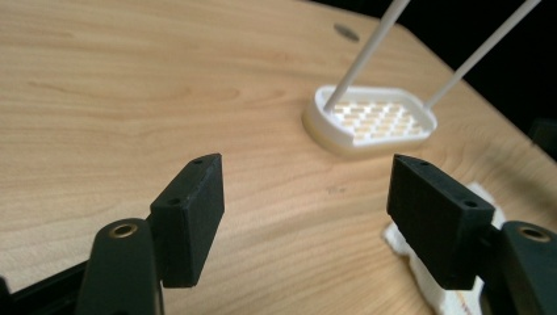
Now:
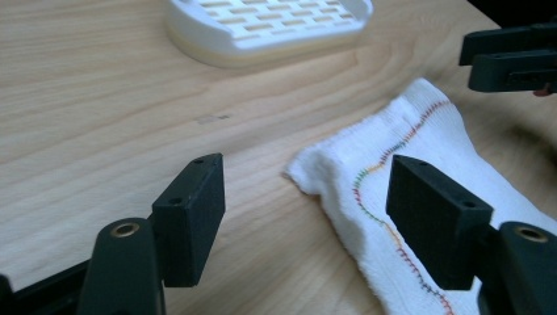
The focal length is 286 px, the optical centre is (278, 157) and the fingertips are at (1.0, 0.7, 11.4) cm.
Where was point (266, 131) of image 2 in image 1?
[367, 204]
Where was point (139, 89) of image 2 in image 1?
[293, 163]
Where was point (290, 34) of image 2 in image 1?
[383, 137]
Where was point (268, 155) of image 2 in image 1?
[370, 221]
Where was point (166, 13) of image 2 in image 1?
[304, 111]
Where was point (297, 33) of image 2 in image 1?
[386, 137]
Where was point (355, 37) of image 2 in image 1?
[422, 143]
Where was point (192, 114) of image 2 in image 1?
[324, 185]
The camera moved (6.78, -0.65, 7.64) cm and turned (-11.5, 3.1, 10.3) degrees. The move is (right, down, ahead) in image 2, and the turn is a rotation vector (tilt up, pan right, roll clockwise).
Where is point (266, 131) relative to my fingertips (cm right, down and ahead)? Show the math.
Same point in image 1: (367, 204)
Lens distortion: small
Corrected for the turn = (367, 204) rotated by (11.5, -3.1, -10.3) degrees = (351, 131)
Shift in x = 351 − 266 = 85 px
Pixels from centre = 351 − 278 = 73 px
Depth = (focal length × move right − pixels from centre × move ahead) / shift = (286 × 6.78 − 73 × 7.64) / 85 = (1939.08 − 557.72) / 85 = 1381.36 / 85 = 16.3 cm
Right of the camera = (x − centre x) × depth / focal length = (266 − 278) × 16.3 / 286 = -0.7 cm
Down from the camera = (y − centre y) × depth / focal length = (131 − 157) × 16.3 / 286 = -1.5 cm
From the fingertips = (right, down, depth) − fingertips = (-0.7, -1.5, 16.3) − (1.0, 0.7, 11.4) = (-1.7, -2.2, 4.9) cm
Is that point where the fingertips would close? no
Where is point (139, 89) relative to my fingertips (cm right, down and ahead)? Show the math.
Same point in image 1: (293, 163)
Lens distortion: small
Corrected for the turn = (293, 163) rotated by (11.5, -3.1, -10.3) degrees = (273, 104)
Shift in x = 273 − 139 = 134 px
Pixels from centre = 273 − 278 = -5 px
Depth = (focal length × move right − pixels from centre × move ahead) / shift = (286 × 6.78 − (-5) × 7.64) / 134 = (1939.08 − (-38.2)) / 134 = 1977.28 / 134 = 14.8 cm
Right of the camera = (x − centre x) × depth / focal length = (139 − 278) × 14.8 / 286 = -7.2 cm
Down from the camera = (y − centre y) × depth / focal length = (89 − 157) × 14.8 / 286 = -3.5 cm
From the fingertips = (right, down, depth) − fingertips = (-7.2, -3.5, 14.8) − (1.0, 0.7, 11.4) = (-8.2, -4.2, 3.4) cm
Is that point where the fingertips would close? no
